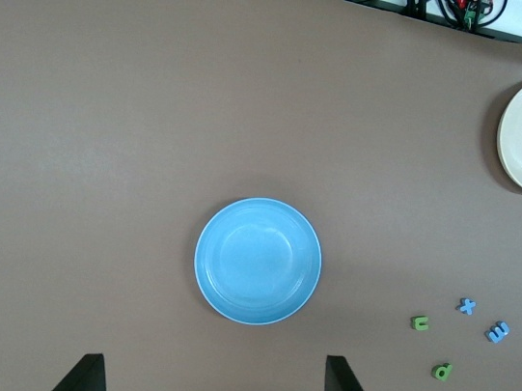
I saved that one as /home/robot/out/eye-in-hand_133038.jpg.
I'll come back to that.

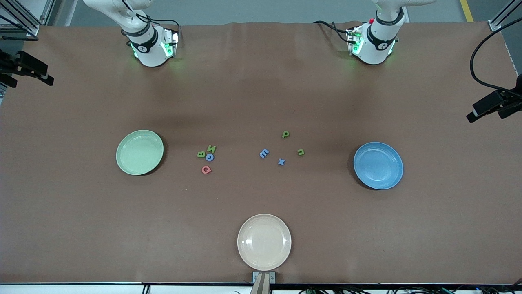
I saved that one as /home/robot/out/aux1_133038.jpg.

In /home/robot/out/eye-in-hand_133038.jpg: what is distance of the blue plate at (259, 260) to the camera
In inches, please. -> 23.8 in
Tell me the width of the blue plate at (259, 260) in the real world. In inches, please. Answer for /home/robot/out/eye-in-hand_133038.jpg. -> 7.9 in
